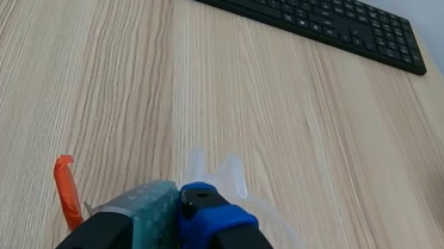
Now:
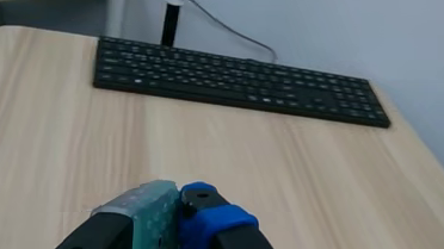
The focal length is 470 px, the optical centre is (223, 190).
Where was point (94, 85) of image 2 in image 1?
out of view
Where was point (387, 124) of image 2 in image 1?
[422, 71]
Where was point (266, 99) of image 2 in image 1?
[303, 22]
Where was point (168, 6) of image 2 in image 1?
out of view
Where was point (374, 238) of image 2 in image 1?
[395, 188]
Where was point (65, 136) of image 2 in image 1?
[84, 24]
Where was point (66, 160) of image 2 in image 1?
[83, 51]
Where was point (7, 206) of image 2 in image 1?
[16, 91]
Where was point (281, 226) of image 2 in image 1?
[303, 160]
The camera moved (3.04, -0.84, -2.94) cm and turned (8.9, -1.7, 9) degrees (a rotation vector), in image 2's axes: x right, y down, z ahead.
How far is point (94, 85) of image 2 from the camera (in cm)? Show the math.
In image 1: out of view, so can't triangulate
Estimated depth ≈ 56.7 cm
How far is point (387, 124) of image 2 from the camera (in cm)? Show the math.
In image 1: (422, 71)
Lens distortion: small
With the camera's turn undone = (422, 71) rotated by (-8.9, 1.7, -9) degrees = (417, 115)
Shift in x = 417 - 387 = 30 px
Pixels from centre = 417 - 223 = 194 px
Depth = (focal length · move right - pixels from centre · move ahead) / shift = (470 · 3.04 - 194 · (-2.94)) / 30 = (1428.8 - (-570.36)) / 30 = 1999.16 / 30 = 66.6 cm
